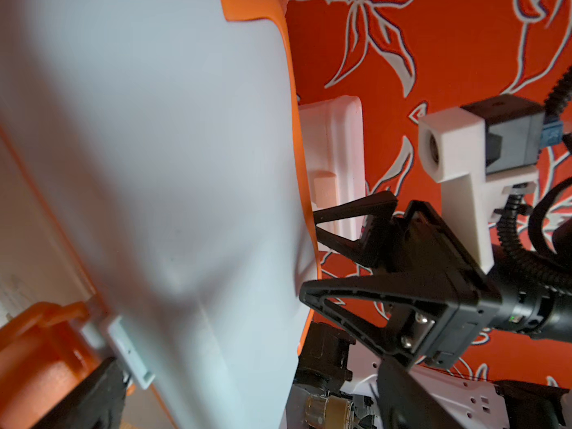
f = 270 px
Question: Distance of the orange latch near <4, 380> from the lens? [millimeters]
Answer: 70

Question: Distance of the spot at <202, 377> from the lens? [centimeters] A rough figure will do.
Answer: 10

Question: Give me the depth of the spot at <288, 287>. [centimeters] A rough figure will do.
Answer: 18

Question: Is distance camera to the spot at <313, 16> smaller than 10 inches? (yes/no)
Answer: No

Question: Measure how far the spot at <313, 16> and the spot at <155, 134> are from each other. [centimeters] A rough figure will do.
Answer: 66

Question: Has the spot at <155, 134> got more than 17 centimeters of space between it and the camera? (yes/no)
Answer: No

